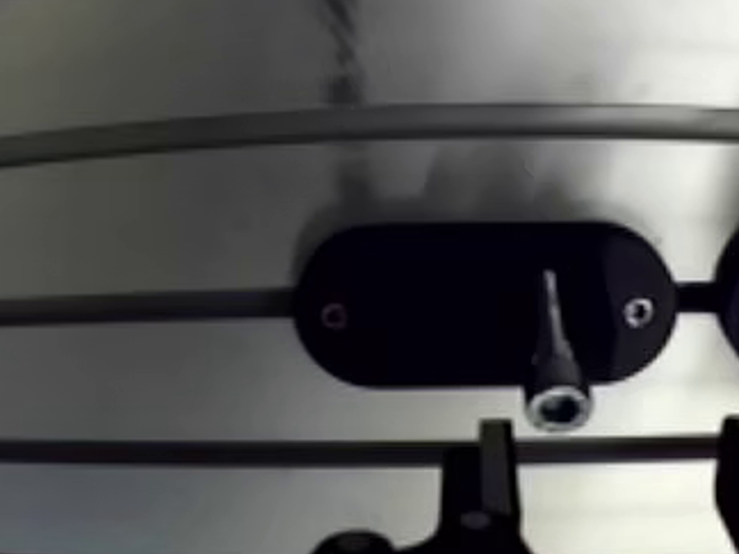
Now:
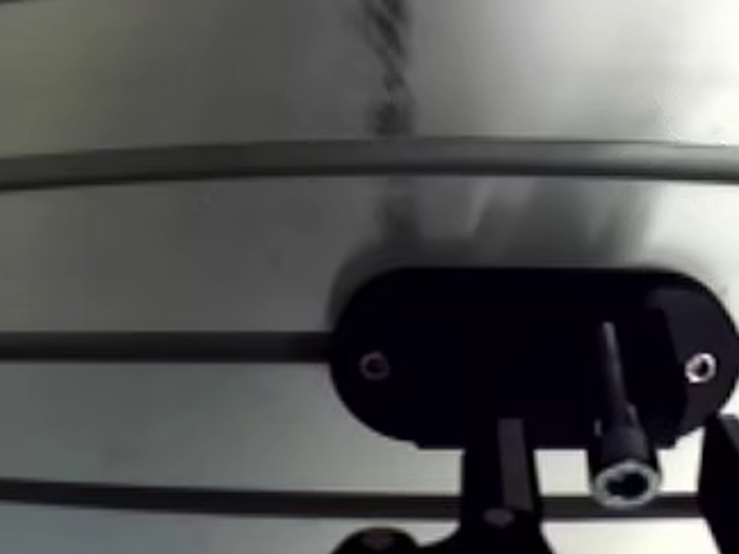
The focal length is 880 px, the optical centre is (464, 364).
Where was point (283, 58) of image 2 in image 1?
[246, 38]
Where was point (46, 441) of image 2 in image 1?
[37, 402]
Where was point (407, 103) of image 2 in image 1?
[357, 75]
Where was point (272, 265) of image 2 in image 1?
[241, 228]
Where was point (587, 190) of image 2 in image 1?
[526, 150]
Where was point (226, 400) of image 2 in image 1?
[202, 356]
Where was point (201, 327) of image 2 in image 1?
[178, 287]
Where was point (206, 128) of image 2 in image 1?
[178, 104]
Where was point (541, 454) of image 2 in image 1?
[496, 400]
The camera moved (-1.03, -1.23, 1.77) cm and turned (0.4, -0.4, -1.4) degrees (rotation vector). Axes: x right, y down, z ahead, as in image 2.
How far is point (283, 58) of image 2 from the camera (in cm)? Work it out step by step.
Match in image 1: (246, 38)
Lens distortion: too large to triangulate
Estimated depth ≈ 19.2 cm
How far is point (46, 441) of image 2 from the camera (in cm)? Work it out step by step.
Match in image 1: (37, 402)
Lens distortion: too large to triangulate
Estimated depth ≈ 23.9 cm
